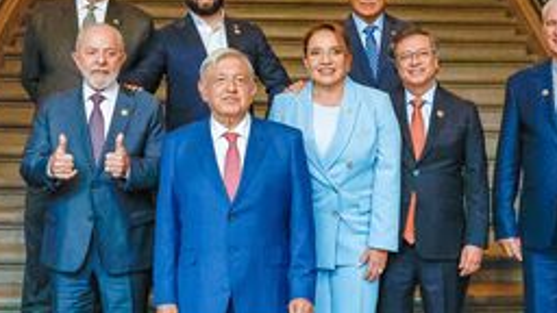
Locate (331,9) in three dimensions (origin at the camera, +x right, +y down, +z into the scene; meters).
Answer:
(0.39, -1.06, 7.35)

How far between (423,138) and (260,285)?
813mm

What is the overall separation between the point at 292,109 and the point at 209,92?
16.1 inches

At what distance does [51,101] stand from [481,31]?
421cm

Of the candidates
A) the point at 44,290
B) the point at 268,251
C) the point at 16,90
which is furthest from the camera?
the point at 16,90

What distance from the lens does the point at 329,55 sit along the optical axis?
3260 millimetres

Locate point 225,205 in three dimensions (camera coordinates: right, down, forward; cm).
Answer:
(-16, 15, 308)

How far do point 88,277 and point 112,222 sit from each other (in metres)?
0.20

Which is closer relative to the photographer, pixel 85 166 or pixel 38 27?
pixel 85 166

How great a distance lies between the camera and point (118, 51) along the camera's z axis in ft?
10.8

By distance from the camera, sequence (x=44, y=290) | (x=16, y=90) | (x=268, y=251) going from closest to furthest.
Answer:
(x=268, y=251) → (x=44, y=290) → (x=16, y=90)

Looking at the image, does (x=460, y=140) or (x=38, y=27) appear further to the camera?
(x=38, y=27)

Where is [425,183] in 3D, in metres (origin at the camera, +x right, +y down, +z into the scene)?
(0.49, 0.09, 3.41)

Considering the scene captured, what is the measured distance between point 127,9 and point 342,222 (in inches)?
55.5

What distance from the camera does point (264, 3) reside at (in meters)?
7.52

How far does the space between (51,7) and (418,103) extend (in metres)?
1.64

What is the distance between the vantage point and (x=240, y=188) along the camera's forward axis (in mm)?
3079

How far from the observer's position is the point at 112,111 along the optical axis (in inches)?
132

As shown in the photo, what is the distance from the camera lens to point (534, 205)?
343 centimetres

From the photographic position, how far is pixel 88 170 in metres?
3.30

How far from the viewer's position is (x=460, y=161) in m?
3.46

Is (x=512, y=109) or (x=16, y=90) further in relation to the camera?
(x=16, y=90)

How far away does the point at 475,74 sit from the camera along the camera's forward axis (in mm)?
6196
